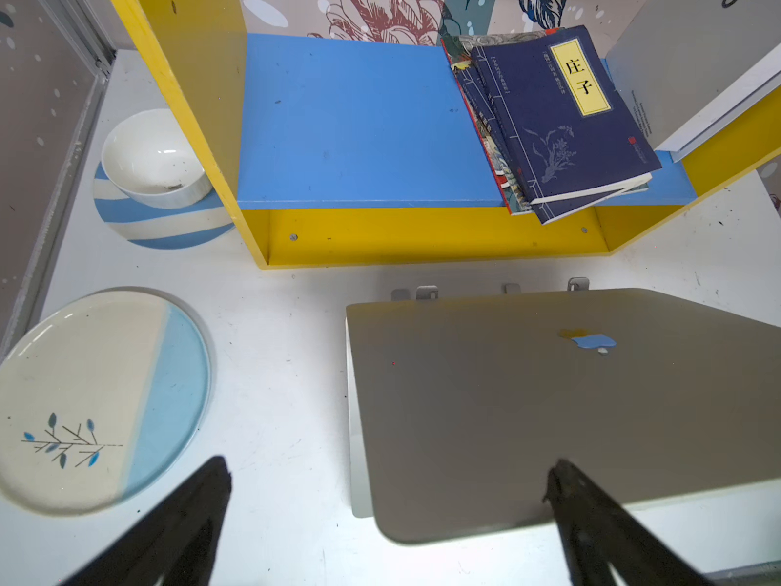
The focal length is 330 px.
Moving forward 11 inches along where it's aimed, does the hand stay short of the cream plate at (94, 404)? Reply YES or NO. NO.
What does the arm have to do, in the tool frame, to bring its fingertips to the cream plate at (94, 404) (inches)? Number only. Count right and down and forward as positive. [-12.2, 6.7, 7.6]
